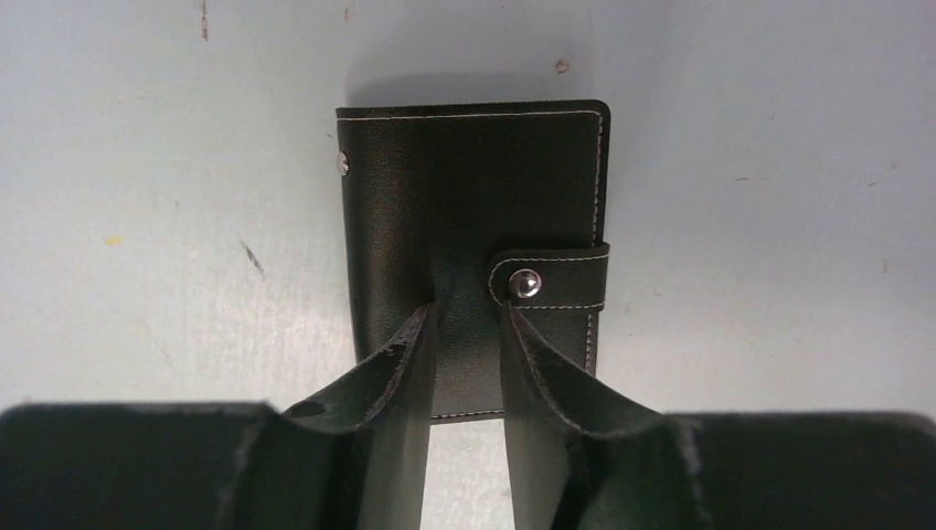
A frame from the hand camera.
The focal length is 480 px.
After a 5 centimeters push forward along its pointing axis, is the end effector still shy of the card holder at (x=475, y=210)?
Nope
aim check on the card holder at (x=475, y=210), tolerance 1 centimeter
Nope
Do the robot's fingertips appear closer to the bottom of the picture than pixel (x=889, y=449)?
Nope
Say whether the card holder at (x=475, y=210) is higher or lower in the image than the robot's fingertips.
Higher
